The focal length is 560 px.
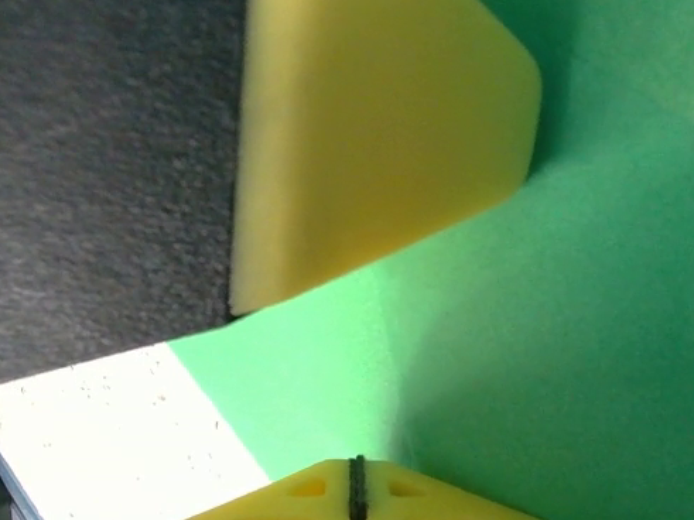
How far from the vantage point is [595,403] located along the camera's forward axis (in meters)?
0.07

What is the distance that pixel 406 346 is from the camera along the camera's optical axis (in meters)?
0.09

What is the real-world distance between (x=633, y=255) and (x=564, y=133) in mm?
17

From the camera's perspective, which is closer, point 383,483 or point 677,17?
point 677,17

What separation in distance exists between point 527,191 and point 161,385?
11.5cm

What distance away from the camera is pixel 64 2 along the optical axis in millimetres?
37

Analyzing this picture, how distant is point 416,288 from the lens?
86 millimetres

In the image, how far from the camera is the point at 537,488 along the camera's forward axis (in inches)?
3.05

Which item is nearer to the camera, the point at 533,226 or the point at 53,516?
the point at 533,226

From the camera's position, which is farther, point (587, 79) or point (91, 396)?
point (91, 396)

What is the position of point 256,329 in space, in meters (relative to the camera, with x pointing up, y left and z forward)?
(-0.015, 0.019, 0.115)

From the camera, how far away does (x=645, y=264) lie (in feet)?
0.21

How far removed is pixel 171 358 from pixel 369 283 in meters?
0.07

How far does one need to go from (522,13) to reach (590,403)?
4.9cm

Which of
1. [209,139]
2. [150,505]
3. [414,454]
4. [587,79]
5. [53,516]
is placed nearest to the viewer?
[209,139]

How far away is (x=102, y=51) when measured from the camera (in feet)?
0.13

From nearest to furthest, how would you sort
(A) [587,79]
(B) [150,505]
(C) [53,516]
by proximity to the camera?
1. (A) [587,79]
2. (B) [150,505]
3. (C) [53,516]

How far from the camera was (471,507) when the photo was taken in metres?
0.07

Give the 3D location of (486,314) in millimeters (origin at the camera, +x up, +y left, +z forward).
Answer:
(-8, -20, 78)

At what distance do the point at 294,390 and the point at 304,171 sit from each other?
7.6 centimetres

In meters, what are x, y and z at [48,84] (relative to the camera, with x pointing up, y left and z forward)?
(0.012, 0.021, 0.039)

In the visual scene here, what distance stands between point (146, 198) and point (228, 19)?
0.01 m

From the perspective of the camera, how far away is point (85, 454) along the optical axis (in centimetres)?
20.2
